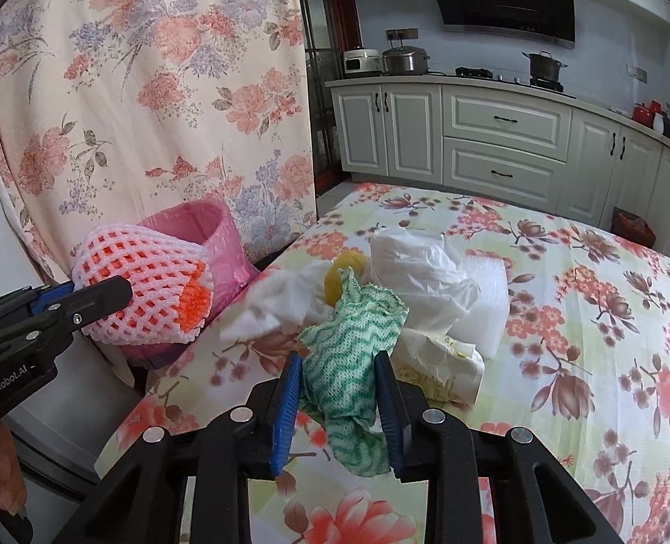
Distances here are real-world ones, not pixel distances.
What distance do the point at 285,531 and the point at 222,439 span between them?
6.10 inches

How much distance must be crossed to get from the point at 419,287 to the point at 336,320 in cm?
7.0

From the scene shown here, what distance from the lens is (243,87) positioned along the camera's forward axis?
1.663ft

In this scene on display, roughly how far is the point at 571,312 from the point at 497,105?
1476 mm

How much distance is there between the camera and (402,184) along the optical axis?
1.886m

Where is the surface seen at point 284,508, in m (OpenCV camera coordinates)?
(-0.037, 0.166, 0.154)

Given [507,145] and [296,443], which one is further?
[507,145]

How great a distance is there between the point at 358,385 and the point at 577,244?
1.370ft

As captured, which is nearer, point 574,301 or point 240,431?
point 240,431

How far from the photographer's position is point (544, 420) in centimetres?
16.4

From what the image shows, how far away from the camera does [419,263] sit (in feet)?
0.577

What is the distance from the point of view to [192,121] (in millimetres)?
440

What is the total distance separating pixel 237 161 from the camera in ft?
1.853

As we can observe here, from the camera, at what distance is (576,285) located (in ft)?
0.862

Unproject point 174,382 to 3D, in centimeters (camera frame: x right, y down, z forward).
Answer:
(-16.7, 11.2, 25.4)

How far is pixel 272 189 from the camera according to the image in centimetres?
66.7

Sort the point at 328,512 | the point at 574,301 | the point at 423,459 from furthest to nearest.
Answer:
the point at 574,301
the point at 328,512
the point at 423,459

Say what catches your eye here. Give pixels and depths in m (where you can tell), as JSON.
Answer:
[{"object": "paper wrapper", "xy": [445, 370], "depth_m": 0.181}, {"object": "white foam block", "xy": [488, 299], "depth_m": 0.196}, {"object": "floral cloth", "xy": [597, 355]}, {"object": "white plastic bag", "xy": [422, 270], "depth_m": 0.175}]
